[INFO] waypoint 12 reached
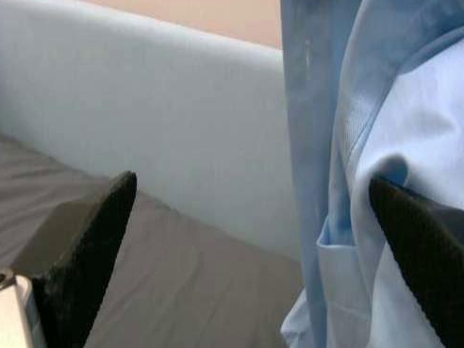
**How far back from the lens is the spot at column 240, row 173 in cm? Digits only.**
64.8

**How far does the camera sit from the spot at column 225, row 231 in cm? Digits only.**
69.1

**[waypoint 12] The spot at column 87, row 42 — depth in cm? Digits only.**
70.4

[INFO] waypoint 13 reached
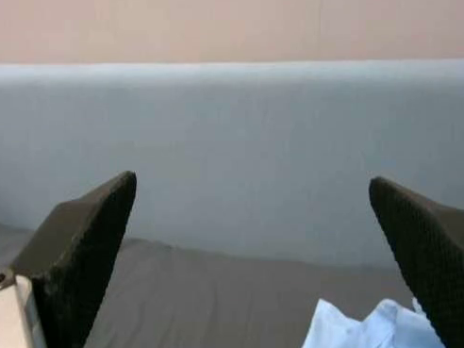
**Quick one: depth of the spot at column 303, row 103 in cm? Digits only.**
59.9

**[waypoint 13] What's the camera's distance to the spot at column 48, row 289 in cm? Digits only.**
7.5

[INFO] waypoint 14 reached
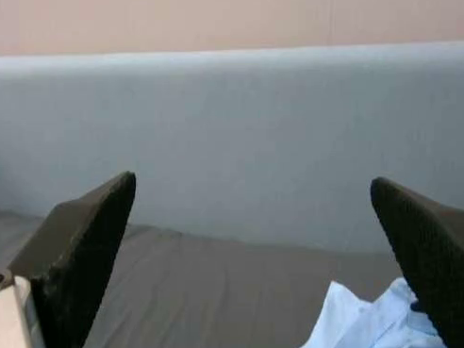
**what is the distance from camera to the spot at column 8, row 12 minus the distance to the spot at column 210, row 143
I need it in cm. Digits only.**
29.5

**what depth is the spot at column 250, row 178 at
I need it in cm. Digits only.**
65.9

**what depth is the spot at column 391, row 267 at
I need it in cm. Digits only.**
61.0

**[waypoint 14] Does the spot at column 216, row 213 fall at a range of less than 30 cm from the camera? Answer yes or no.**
No

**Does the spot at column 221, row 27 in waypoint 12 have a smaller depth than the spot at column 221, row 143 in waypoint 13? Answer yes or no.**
No

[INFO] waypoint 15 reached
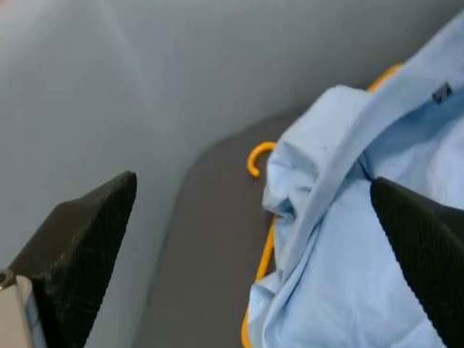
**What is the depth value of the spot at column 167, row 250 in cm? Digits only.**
57.1

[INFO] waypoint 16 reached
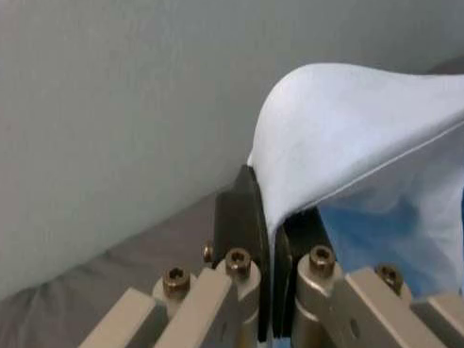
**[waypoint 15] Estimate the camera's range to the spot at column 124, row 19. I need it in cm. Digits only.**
54.8

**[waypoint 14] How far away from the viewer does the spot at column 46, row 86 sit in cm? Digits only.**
70.7

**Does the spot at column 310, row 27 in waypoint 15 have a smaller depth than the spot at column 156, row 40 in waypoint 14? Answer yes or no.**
Yes

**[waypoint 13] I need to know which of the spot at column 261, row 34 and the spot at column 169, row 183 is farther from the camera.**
spot at column 261, row 34

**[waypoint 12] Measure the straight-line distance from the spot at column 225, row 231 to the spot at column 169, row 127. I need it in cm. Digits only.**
21.4

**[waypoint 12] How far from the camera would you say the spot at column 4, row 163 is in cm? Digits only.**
71.6

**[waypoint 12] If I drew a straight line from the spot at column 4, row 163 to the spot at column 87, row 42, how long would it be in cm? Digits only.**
29.7

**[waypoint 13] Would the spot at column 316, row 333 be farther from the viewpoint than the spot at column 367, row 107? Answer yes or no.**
No

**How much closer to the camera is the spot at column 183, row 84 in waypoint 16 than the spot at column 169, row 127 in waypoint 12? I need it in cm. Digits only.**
17.4

